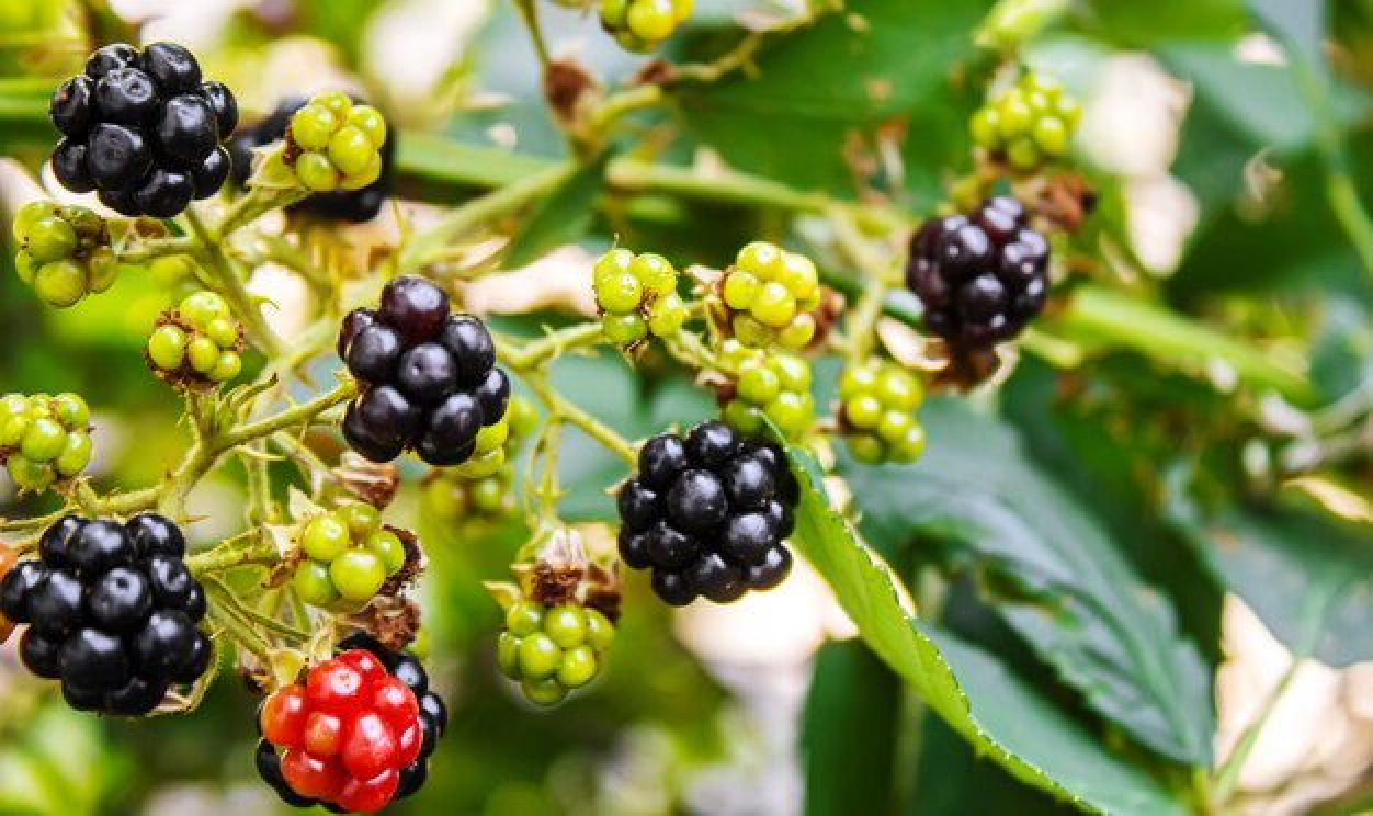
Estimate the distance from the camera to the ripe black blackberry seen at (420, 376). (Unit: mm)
roughly 250 millimetres
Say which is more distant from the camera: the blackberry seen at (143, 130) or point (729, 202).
point (729, 202)
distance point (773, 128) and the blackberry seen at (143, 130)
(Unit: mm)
roughly 120 millimetres
